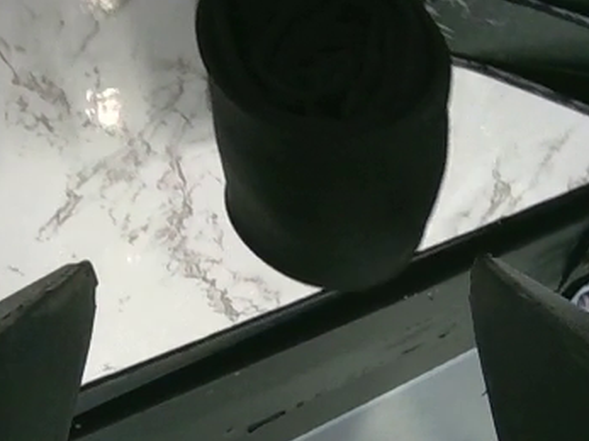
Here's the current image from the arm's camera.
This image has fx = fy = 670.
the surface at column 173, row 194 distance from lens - 20 cm
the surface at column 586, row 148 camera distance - 34 cm
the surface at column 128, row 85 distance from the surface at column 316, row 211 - 6 cm
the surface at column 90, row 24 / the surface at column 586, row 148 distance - 27 cm
